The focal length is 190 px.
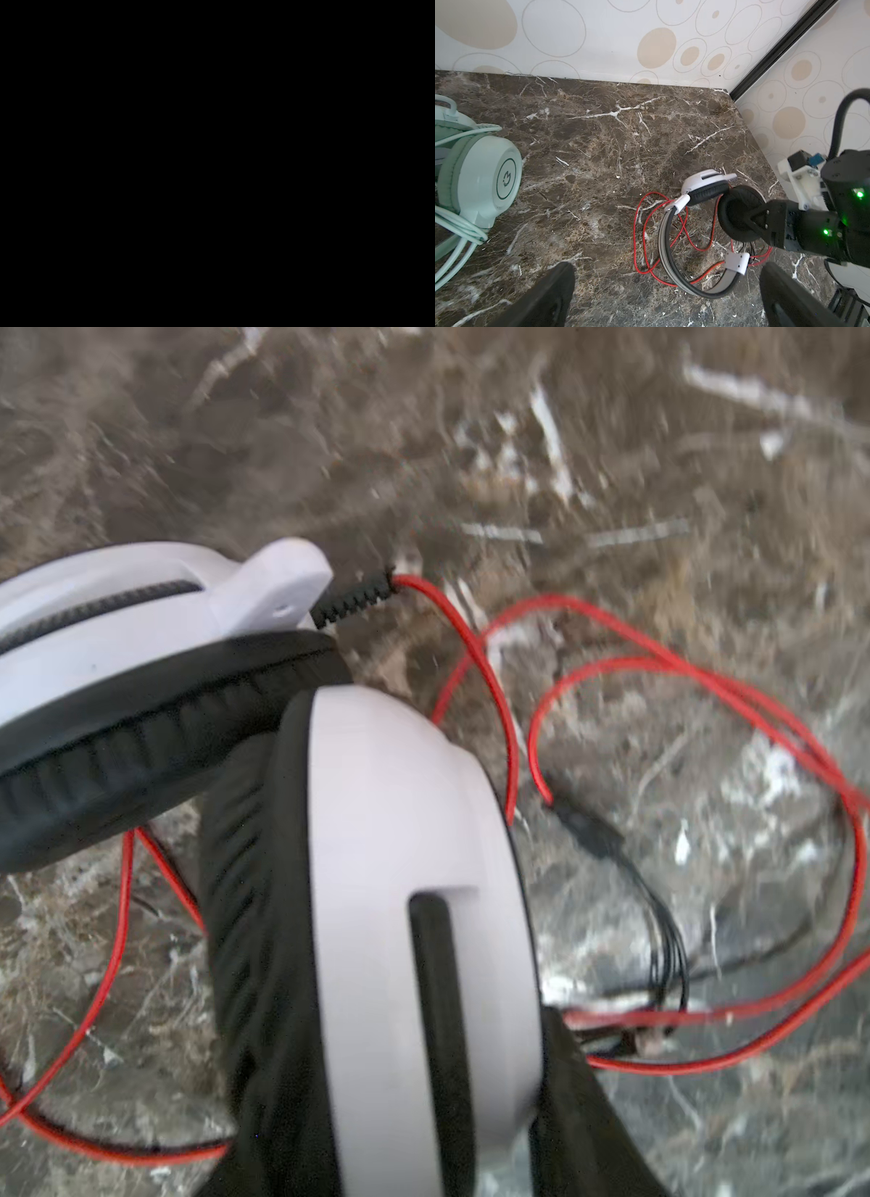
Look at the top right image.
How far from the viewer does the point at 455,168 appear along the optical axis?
0.724 ft

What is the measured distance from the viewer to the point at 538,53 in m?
0.393

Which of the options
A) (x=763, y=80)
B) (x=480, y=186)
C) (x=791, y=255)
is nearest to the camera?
(x=480, y=186)

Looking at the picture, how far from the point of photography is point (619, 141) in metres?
0.436

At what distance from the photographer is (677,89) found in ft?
1.984

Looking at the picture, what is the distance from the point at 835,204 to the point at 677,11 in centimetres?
43.7

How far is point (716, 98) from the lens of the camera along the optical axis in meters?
0.682

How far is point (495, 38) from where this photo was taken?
0.346 metres

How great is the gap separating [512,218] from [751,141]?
68.1cm

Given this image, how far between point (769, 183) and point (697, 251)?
0.365m

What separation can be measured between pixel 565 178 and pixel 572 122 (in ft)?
0.375

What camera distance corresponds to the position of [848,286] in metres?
0.554

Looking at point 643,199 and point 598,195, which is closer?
point 598,195

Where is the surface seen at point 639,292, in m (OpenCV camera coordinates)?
(-0.020, 0.200, 0.324)

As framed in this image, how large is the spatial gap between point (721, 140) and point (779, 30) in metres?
0.362

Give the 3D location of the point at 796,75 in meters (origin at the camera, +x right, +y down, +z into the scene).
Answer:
(0.478, -0.272, 0.602)

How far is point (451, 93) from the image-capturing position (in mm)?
341

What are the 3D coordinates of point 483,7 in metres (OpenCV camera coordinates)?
(-0.252, -0.219, 0.308)

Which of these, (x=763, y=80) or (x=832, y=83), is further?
(x=763, y=80)

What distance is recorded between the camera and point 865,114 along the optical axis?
48.4 cm

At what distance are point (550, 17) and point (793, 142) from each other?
0.749m

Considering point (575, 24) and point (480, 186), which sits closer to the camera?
point (480, 186)

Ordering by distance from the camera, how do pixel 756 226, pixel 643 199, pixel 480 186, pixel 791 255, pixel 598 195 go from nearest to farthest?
pixel 480 186 → pixel 756 226 → pixel 598 195 → pixel 643 199 → pixel 791 255
